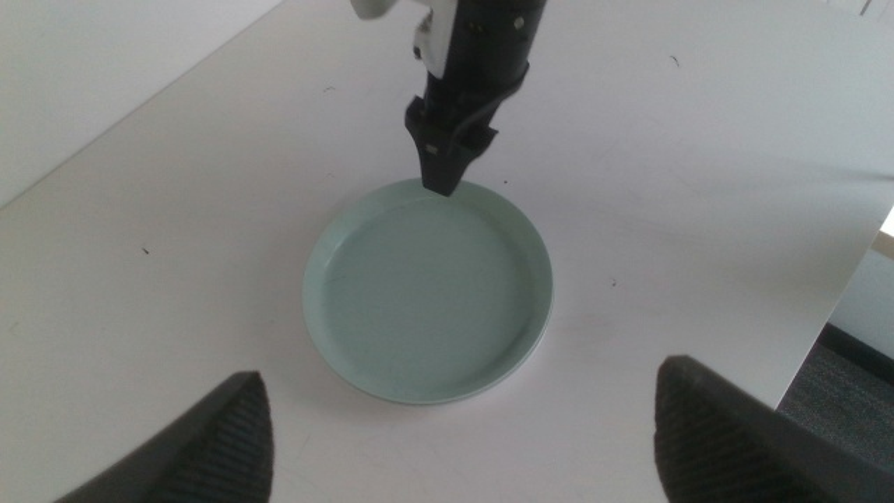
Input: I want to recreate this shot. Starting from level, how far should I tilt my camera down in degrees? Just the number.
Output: 55
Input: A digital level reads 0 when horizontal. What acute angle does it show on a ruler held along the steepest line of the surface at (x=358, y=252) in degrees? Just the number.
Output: 3
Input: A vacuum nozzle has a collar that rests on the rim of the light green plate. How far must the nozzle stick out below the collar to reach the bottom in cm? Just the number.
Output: 2
